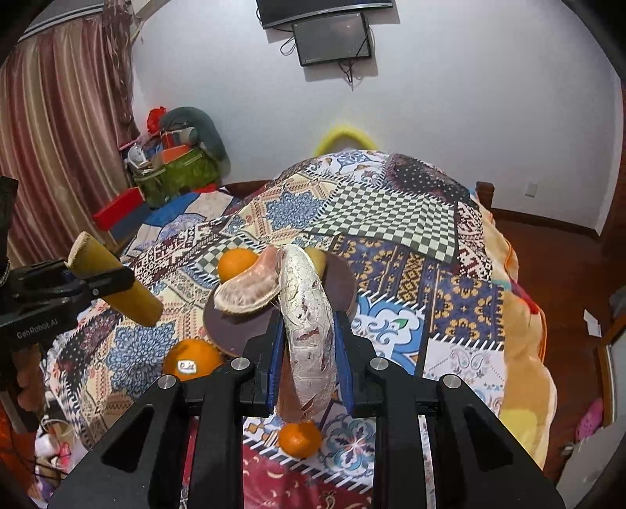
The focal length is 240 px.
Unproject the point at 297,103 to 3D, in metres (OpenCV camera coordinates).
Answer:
(-0.048, -0.929, 1.234)

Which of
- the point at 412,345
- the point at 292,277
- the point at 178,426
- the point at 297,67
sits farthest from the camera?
the point at 297,67

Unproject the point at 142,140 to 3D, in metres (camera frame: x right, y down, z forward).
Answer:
(-1.326, -0.970, 1.465)

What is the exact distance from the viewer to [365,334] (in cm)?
23.9

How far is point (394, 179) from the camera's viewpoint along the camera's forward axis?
0.515 m

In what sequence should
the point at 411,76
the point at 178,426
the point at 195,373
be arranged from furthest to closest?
the point at 411,76, the point at 195,373, the point at 178,426

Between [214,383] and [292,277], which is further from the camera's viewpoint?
[292,277]

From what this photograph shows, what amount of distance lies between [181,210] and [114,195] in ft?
3.126

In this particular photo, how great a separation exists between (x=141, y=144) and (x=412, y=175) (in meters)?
1.972

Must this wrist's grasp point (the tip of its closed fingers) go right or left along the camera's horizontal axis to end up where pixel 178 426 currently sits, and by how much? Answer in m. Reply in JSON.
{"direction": "left", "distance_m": 0.039}

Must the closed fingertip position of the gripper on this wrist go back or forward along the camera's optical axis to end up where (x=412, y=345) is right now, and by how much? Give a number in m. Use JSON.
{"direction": "forward", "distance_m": 0.091}

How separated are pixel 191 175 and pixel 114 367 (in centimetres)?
153.1

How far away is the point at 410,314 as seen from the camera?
0.250 meters

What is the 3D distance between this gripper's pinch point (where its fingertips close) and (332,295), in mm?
158

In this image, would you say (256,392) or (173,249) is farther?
(173,249)

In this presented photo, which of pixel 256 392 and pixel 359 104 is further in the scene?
pixel 359 104

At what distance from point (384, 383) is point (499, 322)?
0.254 m

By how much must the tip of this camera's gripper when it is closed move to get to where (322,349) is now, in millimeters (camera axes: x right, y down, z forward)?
(7, 4, -23)

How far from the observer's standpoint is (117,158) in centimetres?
132.6

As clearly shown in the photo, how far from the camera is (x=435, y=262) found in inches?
12.92

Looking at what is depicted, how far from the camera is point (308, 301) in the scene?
10.7cm

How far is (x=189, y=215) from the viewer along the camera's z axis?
0.965 meters

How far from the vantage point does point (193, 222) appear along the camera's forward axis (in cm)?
93.3

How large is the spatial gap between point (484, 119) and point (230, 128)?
5.309 ft

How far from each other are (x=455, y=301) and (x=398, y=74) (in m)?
1.268

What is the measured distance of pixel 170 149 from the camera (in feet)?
4.303

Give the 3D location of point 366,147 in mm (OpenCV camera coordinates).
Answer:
(355, -658, 1279)
